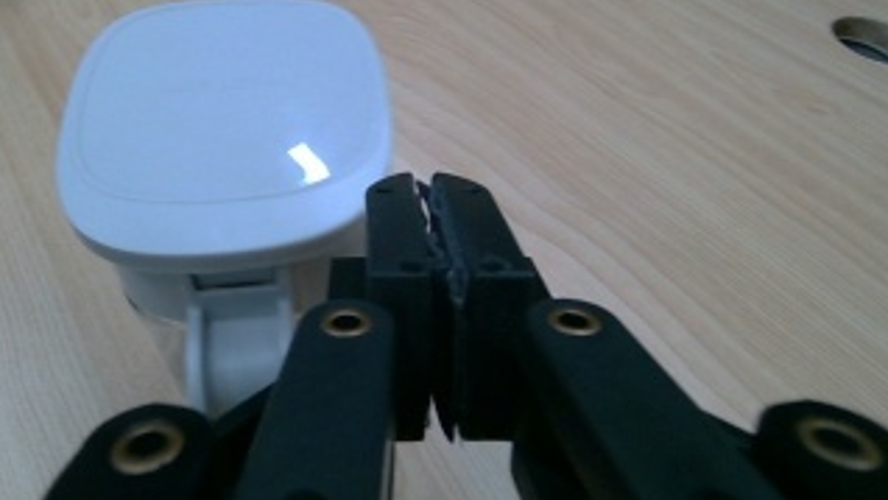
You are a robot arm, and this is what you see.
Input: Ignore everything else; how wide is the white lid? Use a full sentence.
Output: A grasp on the white lid requires a jaw opening of about 7.8 cm.
